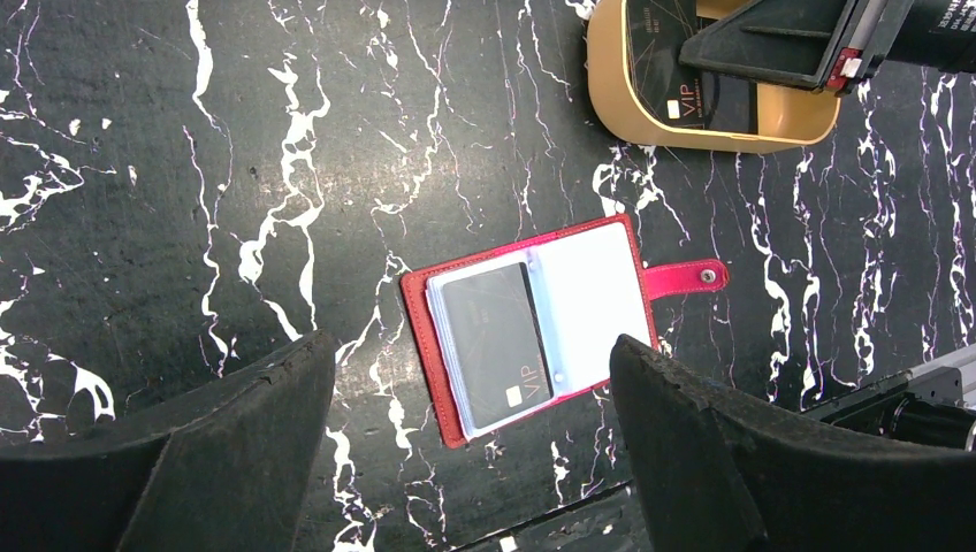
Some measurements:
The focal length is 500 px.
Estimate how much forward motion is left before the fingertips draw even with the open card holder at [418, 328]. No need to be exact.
7 cm
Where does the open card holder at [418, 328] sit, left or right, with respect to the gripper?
left
